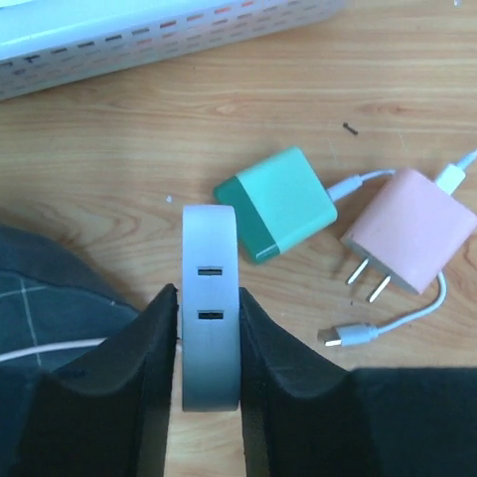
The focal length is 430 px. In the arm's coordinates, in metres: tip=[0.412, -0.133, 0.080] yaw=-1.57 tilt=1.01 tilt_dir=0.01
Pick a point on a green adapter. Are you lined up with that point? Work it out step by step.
Green adapter: at (276, 204)
Going straight down, the gripper lands at: (206, 296)
Gap right in the image: about 0.029 m
Gap up in the image: about 0.041 m
Image right, in the arm's axes = (cos(yaw), sin(yaw)) = (cos(-1.57), sin(-1.57)) = (0.001, -1.000)
Image up, in the arm's axes = (-sin(yaw), cos(yaw)) = (1.000, 0.001)
Move = gap right * image right + gap up * image up = 0.029 * (0.001, -1.000) + 0.041 * (1.000, 0.001) = (0.041, -0.029) m
Goal = tip + move = (0.412, -0.133) + (0.041, -0.029) = (0.453, -0.162) m
Length of the move = sqrt(0.041^2 + (-0.029)^2) = 0.050 m
Lined up (within 0.02 m)? 0.050 >= 0.02, so no
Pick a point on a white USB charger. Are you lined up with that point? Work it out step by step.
White USB charger: at (209, 238)
Going straight down, the gripper lands at: (206, 296)
Gap right in the image: about 0.001 m
Gap up in the image: about 0.016 m
Image right, in the arm's axes = (cos(yaw), sin(yaw)) = (cos(-1.57), sin(-1.57)) = (0.001, -1.000)
Image up, in the arm's axes = (-sin(yaw), cos(yaw)) = (1.000, 0.001)
Move = gap right * image right + gap up * image up = 0.001 * (0.001, -1.000) + 0.016 * (1.000, 0.001) = (0.016, -0.001) m
Goal = tip + move = (0.412, -0.133) + (0.016, -0.001) = (0.428, -0.134) m
Length of the move = sqrt(0.016^2 + (-0.001)^2) = 0.016 m
Lined up (within 0.02 m)? 0.016 < 0.02, so yes
